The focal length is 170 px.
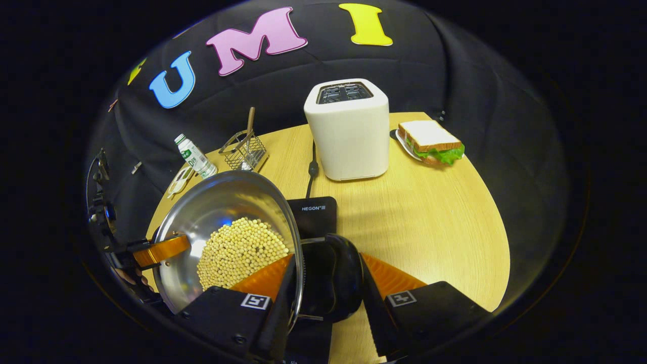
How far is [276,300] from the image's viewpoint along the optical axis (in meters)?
0.064

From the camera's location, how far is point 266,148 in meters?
0.475

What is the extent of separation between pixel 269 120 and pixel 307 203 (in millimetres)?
568

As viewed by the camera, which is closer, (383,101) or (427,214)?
(383,101)

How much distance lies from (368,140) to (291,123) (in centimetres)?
52.5

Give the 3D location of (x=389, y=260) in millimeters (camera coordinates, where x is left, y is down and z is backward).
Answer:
(-90, 114, -188)

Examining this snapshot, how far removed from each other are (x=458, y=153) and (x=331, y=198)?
0.850ft

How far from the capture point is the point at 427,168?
27.2cm

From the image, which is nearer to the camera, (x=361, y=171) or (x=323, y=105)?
(x=323, y=105)

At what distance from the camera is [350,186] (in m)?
0.294

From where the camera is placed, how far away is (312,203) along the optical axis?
0.231 m

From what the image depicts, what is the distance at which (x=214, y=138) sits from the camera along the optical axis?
26.23 inches

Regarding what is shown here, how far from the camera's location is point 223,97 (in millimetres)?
494

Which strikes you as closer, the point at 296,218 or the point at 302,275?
the point at 302,275

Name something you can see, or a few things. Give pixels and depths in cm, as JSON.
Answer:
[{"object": "white toaster", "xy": [348, 131], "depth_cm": 20.9}, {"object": "round wooden worktop", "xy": [429, 222], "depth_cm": 20.6}, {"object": "black cooktop", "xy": [314, 215], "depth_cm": 21.6}, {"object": "sandwich", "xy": [429, 143], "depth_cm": 24.3}]

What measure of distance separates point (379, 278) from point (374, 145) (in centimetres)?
20.1

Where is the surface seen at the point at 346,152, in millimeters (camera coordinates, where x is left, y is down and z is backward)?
(-34, -58, -242)

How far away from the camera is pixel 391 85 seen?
1.600 ft
